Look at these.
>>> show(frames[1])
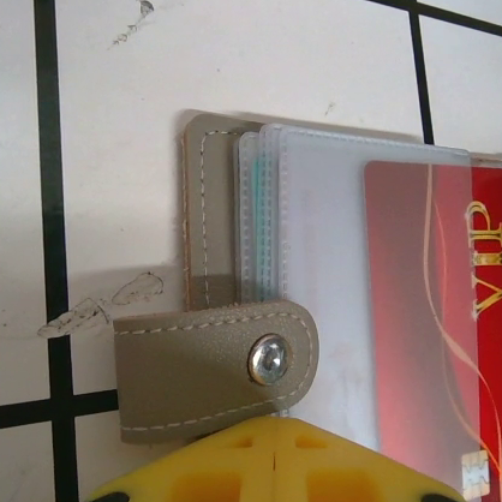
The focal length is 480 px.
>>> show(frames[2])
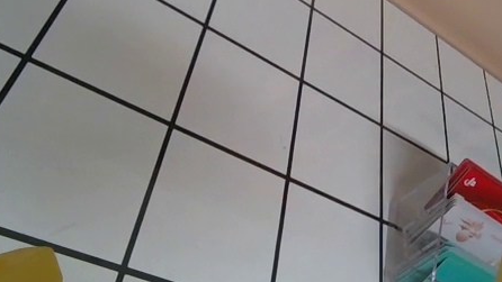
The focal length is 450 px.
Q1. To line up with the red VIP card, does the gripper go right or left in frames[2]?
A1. right

